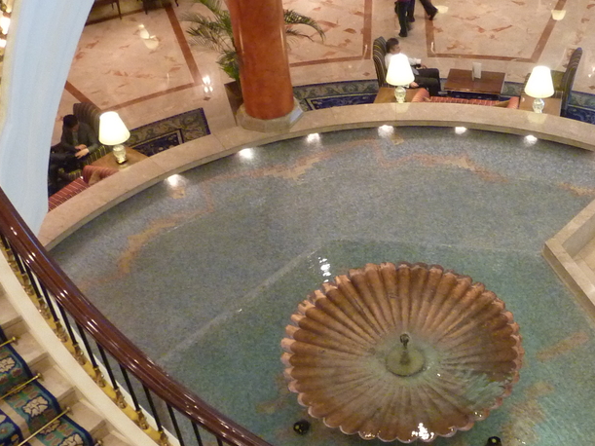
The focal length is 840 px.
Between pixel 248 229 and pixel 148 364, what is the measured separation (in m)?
3.85

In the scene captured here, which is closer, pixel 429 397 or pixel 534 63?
pixel 429 397

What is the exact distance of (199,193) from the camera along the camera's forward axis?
771 cm

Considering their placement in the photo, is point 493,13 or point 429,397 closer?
point 429,397

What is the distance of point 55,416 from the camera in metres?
3.64

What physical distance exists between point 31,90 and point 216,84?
501cm

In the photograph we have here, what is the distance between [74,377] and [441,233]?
12.8 feet

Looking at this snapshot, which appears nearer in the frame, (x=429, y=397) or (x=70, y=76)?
(x=429, y=397)

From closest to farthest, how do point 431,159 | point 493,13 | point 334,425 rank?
point 334,425 < point 431,159 < point 493,13

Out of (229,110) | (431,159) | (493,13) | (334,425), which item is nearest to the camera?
(334,425)

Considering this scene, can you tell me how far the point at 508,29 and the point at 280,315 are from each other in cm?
631

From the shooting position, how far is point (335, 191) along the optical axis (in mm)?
7576

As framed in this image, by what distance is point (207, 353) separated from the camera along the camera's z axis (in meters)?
5.99

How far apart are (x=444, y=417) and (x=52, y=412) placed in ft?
8.05

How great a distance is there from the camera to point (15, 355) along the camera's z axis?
3703mm

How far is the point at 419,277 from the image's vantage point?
5743 mm

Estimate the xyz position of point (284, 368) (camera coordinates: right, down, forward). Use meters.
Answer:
(-0.08, 0.95, 5.41)

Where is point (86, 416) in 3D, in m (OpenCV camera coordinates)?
(-0.91, 0.84, 3.68)

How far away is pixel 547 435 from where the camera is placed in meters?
5.17

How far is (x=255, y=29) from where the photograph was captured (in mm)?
7977

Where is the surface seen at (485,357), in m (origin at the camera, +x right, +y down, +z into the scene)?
(1.23, 0.88, 5.33)

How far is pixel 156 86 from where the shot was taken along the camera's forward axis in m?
10.2

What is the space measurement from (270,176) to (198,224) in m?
0.94
